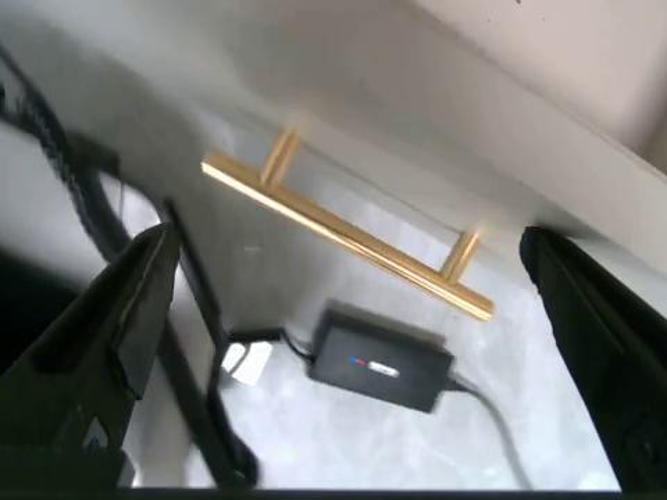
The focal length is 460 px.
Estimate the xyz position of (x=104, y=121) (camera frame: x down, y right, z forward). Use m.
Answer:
(-0.169, -0.301, 0.590)

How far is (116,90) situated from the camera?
590 millimetres

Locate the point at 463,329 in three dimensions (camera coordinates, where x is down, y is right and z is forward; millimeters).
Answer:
(125, 203, 720)

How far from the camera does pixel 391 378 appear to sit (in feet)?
2.225

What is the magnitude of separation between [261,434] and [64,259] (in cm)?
44.4

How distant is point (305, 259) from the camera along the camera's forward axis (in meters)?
0.662

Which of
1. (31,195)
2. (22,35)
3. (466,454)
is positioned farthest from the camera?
(466,454)

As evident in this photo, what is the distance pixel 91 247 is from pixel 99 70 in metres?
0.327

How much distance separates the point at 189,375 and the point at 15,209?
0.660ft

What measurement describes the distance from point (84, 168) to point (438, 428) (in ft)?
2.109

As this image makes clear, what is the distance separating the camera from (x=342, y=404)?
0.710 m

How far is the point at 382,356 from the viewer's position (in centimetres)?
66.7

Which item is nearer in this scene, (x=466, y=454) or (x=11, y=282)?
(x=11, y=282)

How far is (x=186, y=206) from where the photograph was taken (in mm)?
627

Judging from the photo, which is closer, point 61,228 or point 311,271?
point 61,228

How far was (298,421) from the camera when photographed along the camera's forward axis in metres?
0.708

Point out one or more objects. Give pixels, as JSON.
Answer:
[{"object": "gold handle", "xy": [348, 239]}]

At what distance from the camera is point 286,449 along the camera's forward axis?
0.715m
